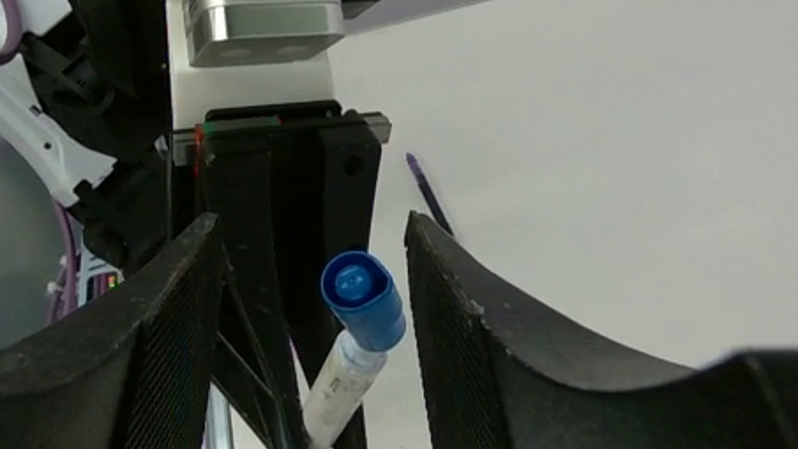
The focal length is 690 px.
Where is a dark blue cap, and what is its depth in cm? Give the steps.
Location: (357, 289)
Endpoints: (341, 319), (392, 281)
Apparent size = √((392 - 341)² + (319 - 281)²) = 64 px
Actual size ≈ 1.4 cm
Depth = focal length × actual size / apparent size = 690 × 1.4 / 64 = 15.1 cm
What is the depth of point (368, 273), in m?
0.157
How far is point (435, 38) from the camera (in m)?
0.772
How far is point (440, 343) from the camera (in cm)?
11.1
